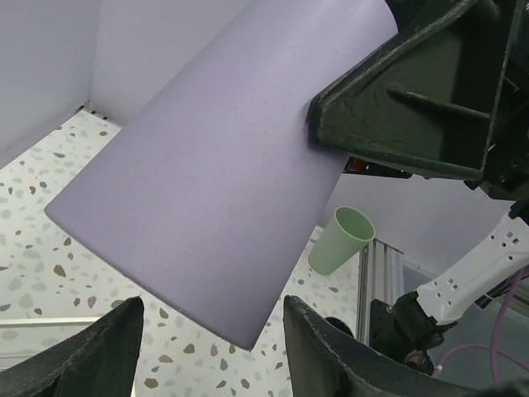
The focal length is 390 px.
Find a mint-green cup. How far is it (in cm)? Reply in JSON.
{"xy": [341, 240], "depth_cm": 72.4}
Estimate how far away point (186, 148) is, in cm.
11.1
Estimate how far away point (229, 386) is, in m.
0.570
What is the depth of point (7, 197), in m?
0.642
